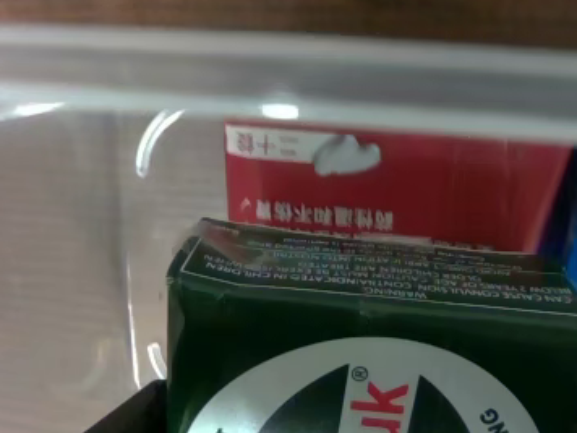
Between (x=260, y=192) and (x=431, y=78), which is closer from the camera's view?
(x=260, y=192)

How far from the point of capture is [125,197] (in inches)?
6.13

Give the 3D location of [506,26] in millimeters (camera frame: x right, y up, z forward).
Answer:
(52, 46, 121)

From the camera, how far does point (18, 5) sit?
14.4 cm

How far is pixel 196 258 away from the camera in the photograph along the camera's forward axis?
7.5cm

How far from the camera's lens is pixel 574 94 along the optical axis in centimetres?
12.3

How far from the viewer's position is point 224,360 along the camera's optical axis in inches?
2.78

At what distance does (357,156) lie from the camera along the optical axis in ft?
0.32

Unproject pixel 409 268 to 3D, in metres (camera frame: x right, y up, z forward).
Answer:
(0.018, -0.008, 0.077)

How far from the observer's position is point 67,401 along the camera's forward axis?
0.608ft

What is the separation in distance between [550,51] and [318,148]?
0.07 m

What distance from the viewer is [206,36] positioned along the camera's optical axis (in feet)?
0.45

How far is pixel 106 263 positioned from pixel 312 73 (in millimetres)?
84

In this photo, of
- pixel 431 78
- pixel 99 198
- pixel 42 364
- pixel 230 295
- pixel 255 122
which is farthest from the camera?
pixel 42 364

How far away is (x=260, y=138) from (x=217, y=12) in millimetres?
51

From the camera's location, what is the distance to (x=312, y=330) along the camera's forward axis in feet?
0.22

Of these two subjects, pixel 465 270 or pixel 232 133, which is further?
pixel 232 133

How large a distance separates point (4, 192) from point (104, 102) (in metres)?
0.04

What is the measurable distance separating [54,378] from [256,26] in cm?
13.3

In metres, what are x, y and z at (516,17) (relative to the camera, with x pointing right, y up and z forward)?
(0.054, 0.048, 0.120)

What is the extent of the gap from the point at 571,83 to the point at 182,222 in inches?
4.33

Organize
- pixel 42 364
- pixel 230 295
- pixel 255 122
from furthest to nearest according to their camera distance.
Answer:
pixel 42 364, pixel 255 122, pixel 230 295

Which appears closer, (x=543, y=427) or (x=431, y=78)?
(x=543, y=427)
